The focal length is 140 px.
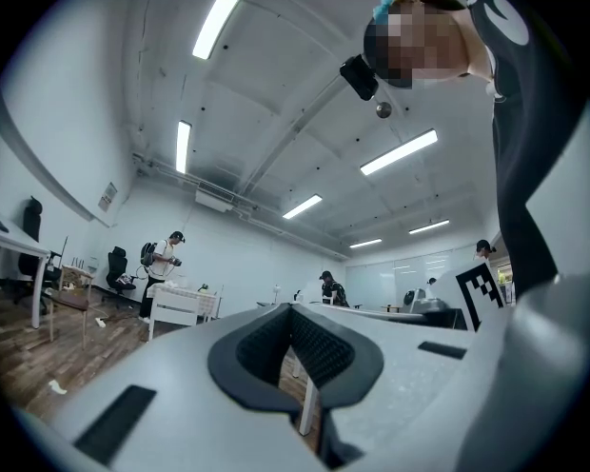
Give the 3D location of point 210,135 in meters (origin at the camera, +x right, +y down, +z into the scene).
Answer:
(-1.642, -1.976, 2.208)

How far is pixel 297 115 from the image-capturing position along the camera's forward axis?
193.8cm

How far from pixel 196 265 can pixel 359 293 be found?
6.065 meters

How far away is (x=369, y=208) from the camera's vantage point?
449.4 cm

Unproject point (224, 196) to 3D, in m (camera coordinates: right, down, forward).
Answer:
(-1.758, -0.983, 3.263)

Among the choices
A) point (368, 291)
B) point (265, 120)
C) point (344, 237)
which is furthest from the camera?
point (344, 237)

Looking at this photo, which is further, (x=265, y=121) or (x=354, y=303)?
(x=354, y=303)

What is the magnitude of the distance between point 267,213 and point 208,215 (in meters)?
1.853

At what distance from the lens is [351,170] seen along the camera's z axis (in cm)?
313.1

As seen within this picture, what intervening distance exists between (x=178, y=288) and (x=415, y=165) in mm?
5376

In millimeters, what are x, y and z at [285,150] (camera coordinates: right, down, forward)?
(-183, -1794, 2742)

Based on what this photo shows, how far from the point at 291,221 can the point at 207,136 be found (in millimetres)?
3732

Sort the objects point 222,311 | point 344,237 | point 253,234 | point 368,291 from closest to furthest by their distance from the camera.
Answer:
1. point 222,311
2. point 253,234
3. point 368,291
4. point 344,237

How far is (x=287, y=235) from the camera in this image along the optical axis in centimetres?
475.9

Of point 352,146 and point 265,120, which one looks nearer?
point 265,120

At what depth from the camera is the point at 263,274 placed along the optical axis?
4333 mm

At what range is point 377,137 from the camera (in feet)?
7.313

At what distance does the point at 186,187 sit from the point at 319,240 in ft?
16.727

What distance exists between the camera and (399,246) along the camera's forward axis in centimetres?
499.9

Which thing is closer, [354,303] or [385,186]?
[385,186]

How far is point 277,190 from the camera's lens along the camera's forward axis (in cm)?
402.5

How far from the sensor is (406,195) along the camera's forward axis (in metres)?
3.614

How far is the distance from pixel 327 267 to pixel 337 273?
725mm
